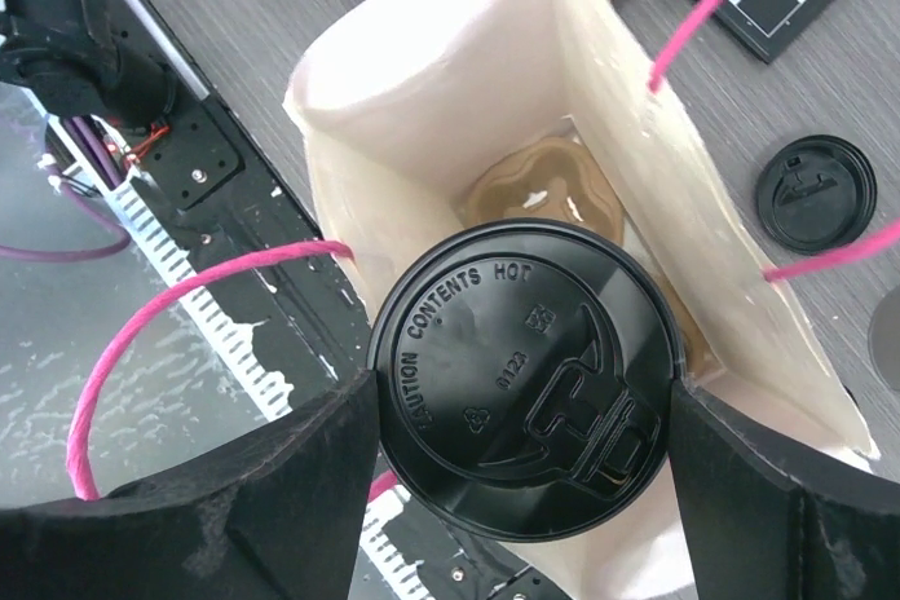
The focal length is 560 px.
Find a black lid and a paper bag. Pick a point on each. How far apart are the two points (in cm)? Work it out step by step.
Black lid: at (528, 348), depth ~ 14.5 cm
Paper bag: at (437, 83), depth ~ 24.3 cm
Offset in the image plane ~ 11.7 cm
Depth offset = 24.3 - 14.5 = 9.8 cm
Straight-line distance = sqrt(offset in the image plane**2 + depth offset**2) = sqrt(11.7**2 + 9.8**2) = 15.3 cm
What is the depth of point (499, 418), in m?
0.14
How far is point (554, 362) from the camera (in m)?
0.14
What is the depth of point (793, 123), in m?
0.45
